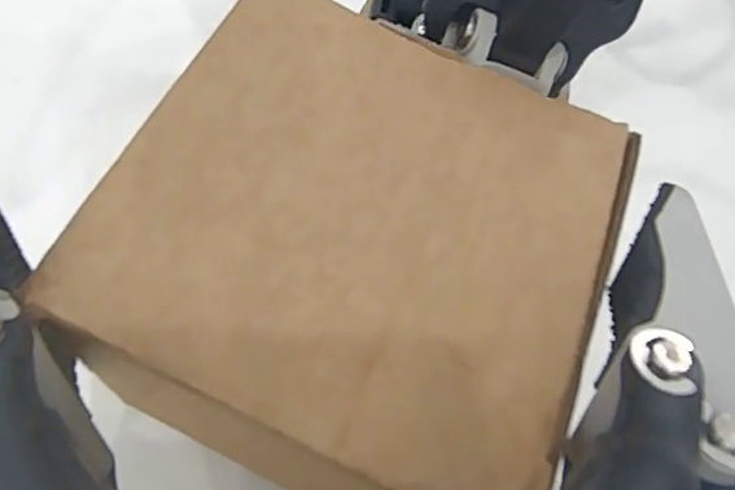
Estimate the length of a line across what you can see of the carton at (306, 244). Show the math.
Actual size ≈ 8.2 cm
Opposite edges: (118, 160), (581, 367)
Size in the image = √((581 − 118)² + (367 − 160)²) = 507 px
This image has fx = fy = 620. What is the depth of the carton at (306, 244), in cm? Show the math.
Distance from the camera = focal length × actual size ÷ size in the image = 620 × 8.2 ÷ 507 = 10.0 cm
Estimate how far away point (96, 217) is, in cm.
9.8
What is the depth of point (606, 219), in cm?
10.9
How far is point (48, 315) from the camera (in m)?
0.089
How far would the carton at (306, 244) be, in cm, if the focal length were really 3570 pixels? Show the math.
Distance from the camera = focal length × actual size ÷ size in the image = 3570 × 8.2 ÷ 507 = 57.7 cm
